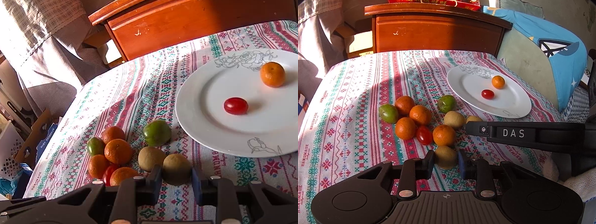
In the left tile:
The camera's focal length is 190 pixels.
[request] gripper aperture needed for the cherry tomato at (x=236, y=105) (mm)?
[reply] 19
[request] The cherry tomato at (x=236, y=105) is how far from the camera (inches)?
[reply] 7.5
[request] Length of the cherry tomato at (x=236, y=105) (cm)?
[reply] 2.7
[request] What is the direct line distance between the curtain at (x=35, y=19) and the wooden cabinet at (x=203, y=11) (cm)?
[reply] 52.4
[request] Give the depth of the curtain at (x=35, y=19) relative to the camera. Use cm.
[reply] 40.1
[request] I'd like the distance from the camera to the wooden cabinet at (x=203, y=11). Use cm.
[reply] 33.8
